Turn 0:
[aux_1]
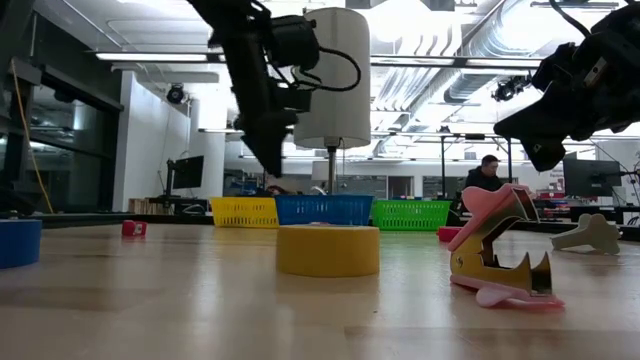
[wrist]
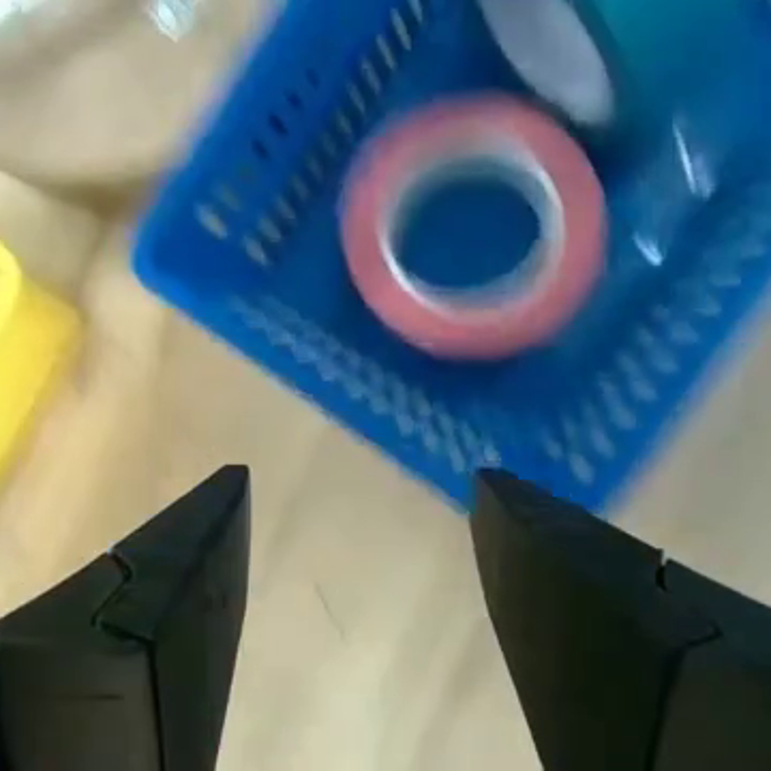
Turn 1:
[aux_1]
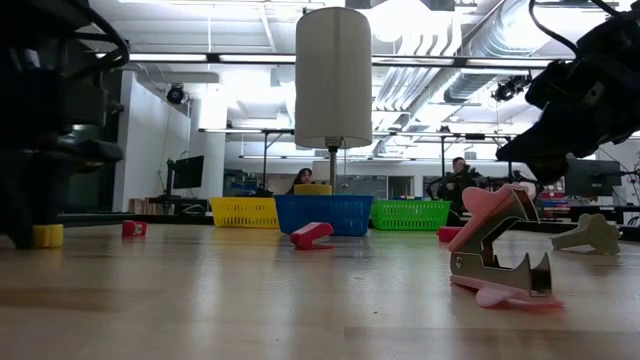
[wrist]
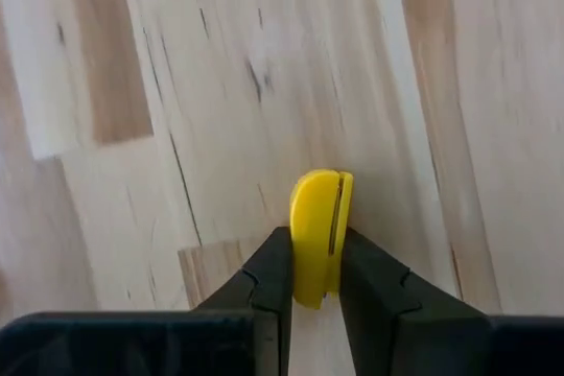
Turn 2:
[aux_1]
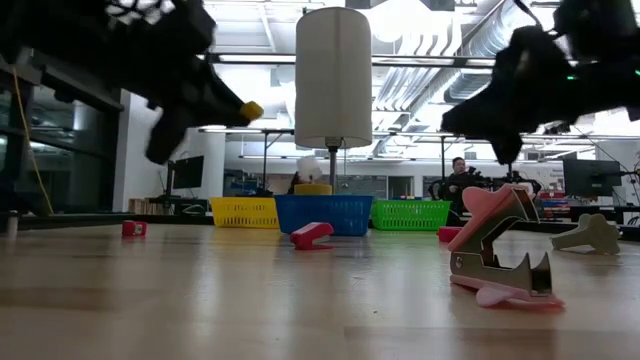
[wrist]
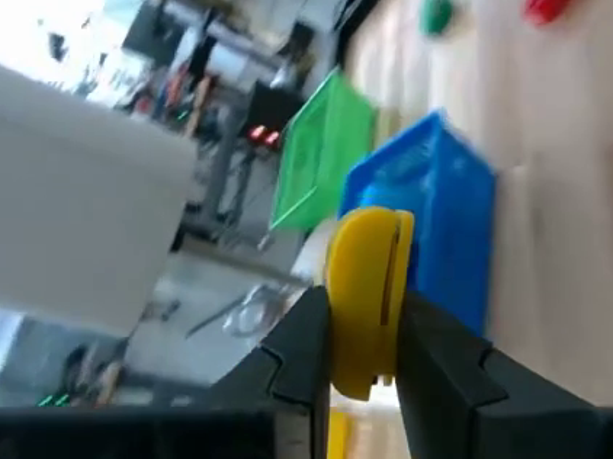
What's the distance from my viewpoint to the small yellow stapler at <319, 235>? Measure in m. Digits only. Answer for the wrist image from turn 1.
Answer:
0.091
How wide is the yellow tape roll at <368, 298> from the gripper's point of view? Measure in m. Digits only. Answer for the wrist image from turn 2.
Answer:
0.014
